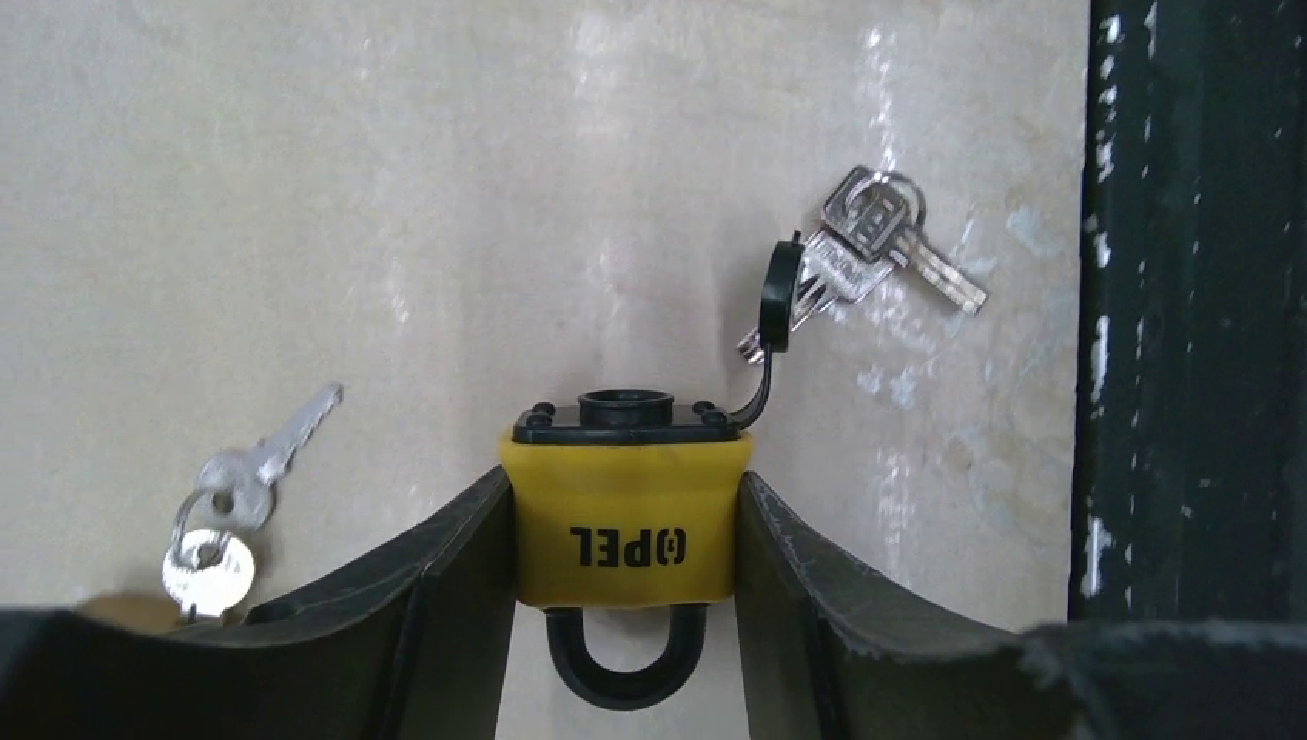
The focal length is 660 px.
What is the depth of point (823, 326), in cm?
15.0
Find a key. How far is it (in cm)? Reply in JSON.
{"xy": [873, 211], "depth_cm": 14.5}
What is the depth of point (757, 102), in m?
0.147
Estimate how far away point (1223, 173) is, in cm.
14.1
